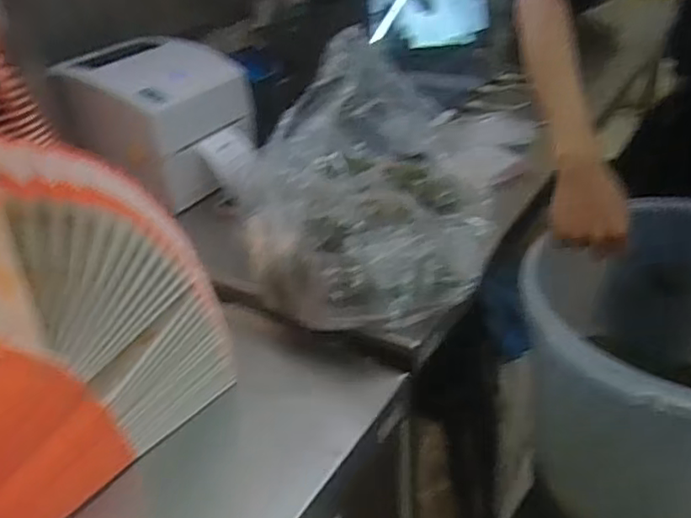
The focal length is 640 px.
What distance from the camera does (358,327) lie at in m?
0.59

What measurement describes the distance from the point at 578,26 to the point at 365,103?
1078mm

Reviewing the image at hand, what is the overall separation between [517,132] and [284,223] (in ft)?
1.50

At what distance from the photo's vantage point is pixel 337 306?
1.960 feet

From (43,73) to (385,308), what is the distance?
1.637 ft

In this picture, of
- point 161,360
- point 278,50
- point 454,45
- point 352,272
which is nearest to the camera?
point 161,360

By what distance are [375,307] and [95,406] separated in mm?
254

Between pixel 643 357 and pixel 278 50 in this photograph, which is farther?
pixel 278 50

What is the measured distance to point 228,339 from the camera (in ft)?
1.91

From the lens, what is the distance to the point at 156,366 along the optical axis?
515mm

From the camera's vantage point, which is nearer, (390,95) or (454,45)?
(390,95)

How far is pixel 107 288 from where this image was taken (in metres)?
0.44

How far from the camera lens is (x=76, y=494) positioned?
1.569ft

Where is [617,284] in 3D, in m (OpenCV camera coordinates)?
(0.337, 0.032, 0.793)

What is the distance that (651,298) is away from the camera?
0.79 m

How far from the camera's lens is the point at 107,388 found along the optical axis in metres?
0.47

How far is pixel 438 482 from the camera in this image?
85.1cm

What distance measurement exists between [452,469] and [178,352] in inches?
19.23

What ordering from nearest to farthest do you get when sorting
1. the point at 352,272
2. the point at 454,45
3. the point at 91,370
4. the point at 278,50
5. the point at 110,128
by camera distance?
1. the point at 91,370
2. the point at 352,272
3. the point at 110,128
4. the point at 278,50
5. the point at 454,45

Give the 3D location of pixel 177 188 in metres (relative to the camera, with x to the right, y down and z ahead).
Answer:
(-0.207, -0.087, 0.789)

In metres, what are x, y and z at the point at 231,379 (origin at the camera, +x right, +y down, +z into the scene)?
(-0.103, 0.109, 0.577)

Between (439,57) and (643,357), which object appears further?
(439,57)

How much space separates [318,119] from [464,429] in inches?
18.32
